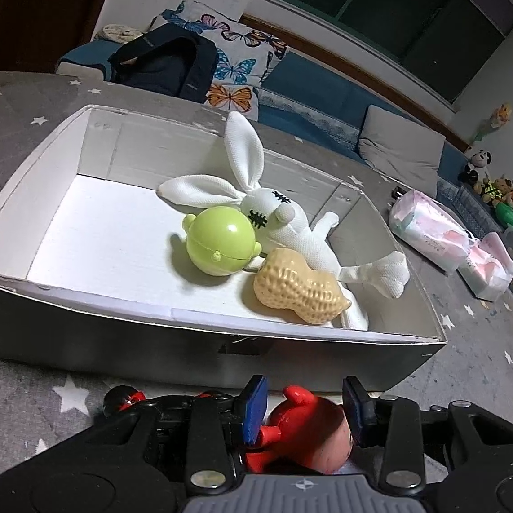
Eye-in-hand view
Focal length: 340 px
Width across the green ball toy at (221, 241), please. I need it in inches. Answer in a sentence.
The green ball toy at (221, 241) is approximately 2 inches in width.
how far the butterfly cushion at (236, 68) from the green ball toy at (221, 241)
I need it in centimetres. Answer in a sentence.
The segment joining the butterfly cushion at (236, 68) and the green ball toy at (221, 241) has a length of 145 centimetres.
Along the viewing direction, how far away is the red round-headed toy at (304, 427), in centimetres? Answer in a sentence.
From the lens, the red round-headed toy at (304, 427) is about 15 centimetres away.
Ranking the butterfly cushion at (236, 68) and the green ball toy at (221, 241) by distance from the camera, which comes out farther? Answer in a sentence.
When the butterfly cushion at (236, 68) and the green ball toy at (221, 241) are compared by camera distance, the farther is the butterfly cushion.
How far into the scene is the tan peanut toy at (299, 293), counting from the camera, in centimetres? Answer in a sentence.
From the viewpoint of this photo, the tan peanut toy at (299, 293) is 23 centimetres away.
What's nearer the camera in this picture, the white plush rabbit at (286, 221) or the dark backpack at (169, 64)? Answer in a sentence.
Between the white plush rabbit at (286, 221) and the dark backpack at (169, 64), the lens is nearest to the white plush rabbit.
